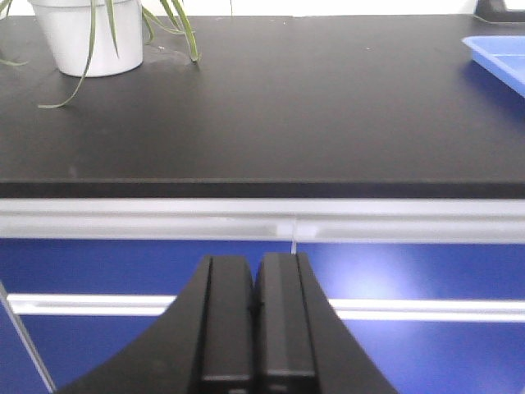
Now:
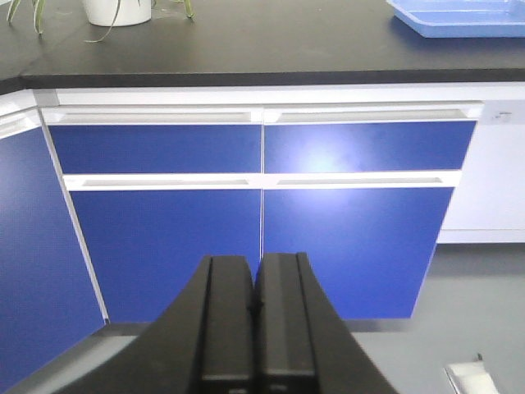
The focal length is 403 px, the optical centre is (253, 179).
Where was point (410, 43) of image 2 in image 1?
[515, 119]
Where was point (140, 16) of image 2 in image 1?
[124, 62]
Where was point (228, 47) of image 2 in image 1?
[245, 121]
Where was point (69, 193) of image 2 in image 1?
[18, 316]
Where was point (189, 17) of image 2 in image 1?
[194, 62]
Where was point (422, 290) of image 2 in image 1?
out of view
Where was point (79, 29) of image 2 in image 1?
[43, 82]
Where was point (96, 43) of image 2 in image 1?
[57, 108]
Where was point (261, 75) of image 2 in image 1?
[296, 186]
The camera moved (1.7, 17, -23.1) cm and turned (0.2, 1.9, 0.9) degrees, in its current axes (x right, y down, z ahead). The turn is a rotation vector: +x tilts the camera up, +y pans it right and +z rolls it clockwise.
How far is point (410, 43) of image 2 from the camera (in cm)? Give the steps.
Same point in image 1: (515, 119)
Lens distortion: small
Without the rotation = (515, 119) rotated by (-0.2, -1.9, -0.9) degrees = (495, 118)
Shift in x = 495 - 410 = 85 px
Pixels from centre = 495 - 253 = 242 px
Depth = (focal length · move right - pixels from centre · move ahead) / shift = (403 · 1.7 - 242 · (-23.1)) / 85 = (685.1 - (-5590.2)) / 85 = 6275.3 / 85 = 73.8 cm
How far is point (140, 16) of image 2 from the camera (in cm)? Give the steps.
Same point in image 1: (124, 62)
Lens distortion: small
Without the rotation = (124, 62) rotated by (-0.2, -1.9, -0.9) degrees = (107, 64)
Shift in y = 64 - 16 = 48 px
Pixels from centre = 64 - 179 = -115 px
Depth = (focal length · move down - pixels from centre · move ahead) / shift = (403 · 17 - (-115) · (-23.1)) / 48 = (6851 - 2656.5) / 48 = 4194.5 / 48 = 87.4 cm
